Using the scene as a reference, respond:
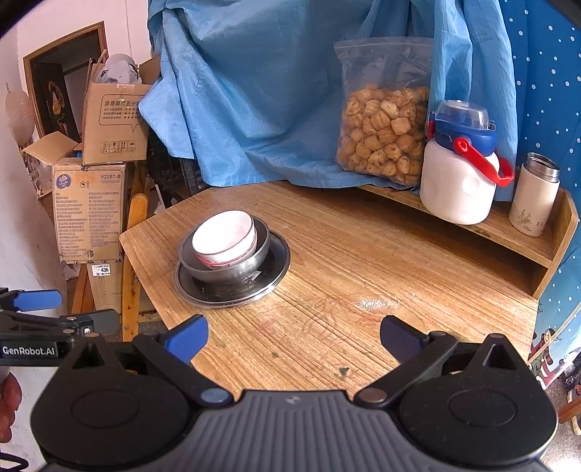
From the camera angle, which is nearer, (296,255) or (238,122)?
(296,255)

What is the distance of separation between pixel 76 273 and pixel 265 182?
1.889 metres

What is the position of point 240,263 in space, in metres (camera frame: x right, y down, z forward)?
(-0.066, 0.014, 0.326)

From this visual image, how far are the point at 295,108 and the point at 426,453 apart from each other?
0.591 meters

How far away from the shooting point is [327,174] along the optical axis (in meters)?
0.467

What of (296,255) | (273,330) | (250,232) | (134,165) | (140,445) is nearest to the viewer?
(140,445)

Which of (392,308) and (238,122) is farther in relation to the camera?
(238,122)

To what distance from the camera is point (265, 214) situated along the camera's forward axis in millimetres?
508

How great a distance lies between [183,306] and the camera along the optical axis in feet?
1.119

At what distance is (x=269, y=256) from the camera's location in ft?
1.183

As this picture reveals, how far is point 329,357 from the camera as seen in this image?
0.268m

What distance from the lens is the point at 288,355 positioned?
0.275 m

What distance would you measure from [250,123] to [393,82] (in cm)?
34.8

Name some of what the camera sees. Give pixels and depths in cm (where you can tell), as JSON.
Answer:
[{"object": "raised shelf", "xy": [508, 232], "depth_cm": 28.9}, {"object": "blue lid", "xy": [463, 137], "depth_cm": 24.7}, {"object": "small flask", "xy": [534, 196]}]

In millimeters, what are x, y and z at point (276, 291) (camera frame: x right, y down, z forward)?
(-23, 51, 352)

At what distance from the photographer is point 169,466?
1.27 inches

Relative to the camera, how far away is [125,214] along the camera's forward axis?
0.613 meters

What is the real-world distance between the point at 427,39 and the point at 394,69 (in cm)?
8.1
